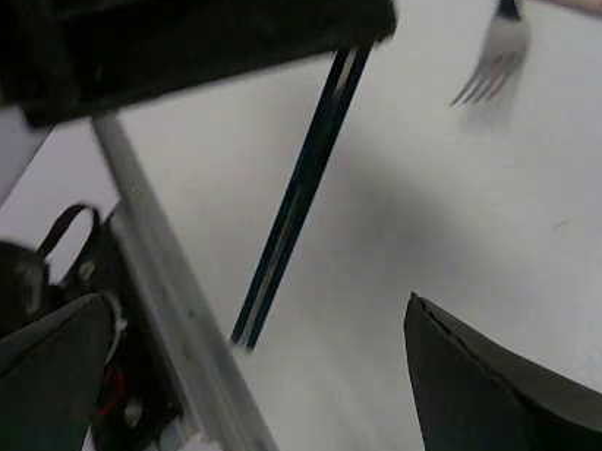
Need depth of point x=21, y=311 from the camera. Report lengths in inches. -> 14.5 inches
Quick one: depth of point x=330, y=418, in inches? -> 12.8 inches
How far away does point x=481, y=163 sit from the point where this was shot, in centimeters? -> 30.9 centimeters
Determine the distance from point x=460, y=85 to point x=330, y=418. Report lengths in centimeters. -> 20.3 centimeters
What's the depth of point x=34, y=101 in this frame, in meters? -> 0.138 meters
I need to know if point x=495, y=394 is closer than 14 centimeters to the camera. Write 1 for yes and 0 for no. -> 1
